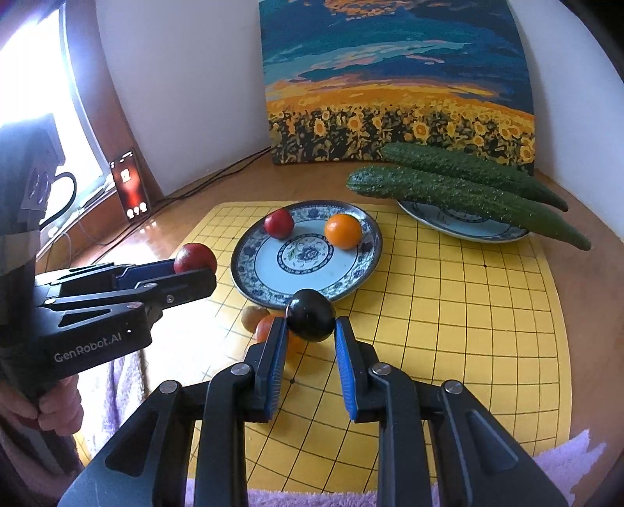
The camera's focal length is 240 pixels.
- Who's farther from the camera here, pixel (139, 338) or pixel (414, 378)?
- Pixel (414, 378), I'd say.
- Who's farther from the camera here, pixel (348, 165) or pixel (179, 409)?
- Pixel (348, 165), I'd say.
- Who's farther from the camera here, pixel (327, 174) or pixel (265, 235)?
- Pixel (327, 174), I'd say.
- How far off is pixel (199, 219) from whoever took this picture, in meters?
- Somewhere near 0.355 m.
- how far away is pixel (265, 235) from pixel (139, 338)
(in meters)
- roughly 0.201 m
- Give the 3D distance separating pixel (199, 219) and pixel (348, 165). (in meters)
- approx 0.264 m
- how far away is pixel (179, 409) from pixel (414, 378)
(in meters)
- Just about 0.140 m.
